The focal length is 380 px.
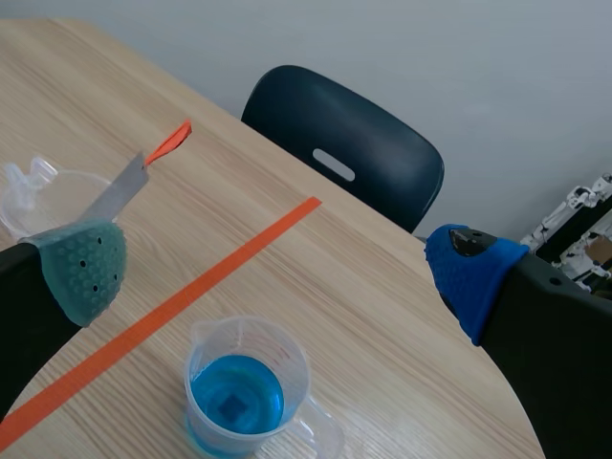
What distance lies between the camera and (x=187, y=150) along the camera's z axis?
1.885 ft

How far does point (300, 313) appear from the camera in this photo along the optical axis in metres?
0.429

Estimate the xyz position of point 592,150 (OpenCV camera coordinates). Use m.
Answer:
(1.099, -0.302, 1.447)

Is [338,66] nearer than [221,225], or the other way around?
[221,225]

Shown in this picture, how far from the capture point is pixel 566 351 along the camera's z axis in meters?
0.071

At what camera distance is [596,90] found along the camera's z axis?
1.264 meters

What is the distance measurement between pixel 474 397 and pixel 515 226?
5.077 feet

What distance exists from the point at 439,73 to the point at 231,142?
86.1 centimetres

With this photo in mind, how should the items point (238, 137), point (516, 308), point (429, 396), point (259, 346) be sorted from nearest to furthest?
point (516, 308), point (259, 346), point (429, 396), point (238, 137)

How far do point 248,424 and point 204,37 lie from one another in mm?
1023

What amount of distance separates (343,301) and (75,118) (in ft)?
1.538

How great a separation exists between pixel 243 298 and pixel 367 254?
0.661 ft

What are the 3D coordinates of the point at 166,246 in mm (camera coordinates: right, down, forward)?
(-169, 22, 435)

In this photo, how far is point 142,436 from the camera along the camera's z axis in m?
0.296

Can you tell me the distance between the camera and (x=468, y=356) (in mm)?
464

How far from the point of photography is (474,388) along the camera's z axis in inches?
17.00

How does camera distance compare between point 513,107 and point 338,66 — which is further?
point 513,107

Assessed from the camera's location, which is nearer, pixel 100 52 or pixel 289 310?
pixel 289 310

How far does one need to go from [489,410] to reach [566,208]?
4.808 feet

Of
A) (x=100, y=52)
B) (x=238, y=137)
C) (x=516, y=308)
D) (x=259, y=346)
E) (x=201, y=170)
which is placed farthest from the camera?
(x=100, y=52)

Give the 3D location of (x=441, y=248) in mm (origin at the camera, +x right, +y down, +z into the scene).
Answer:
(38, 6, 110)

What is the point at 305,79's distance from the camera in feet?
2.530

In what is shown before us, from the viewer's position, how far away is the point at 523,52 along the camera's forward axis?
1.166m
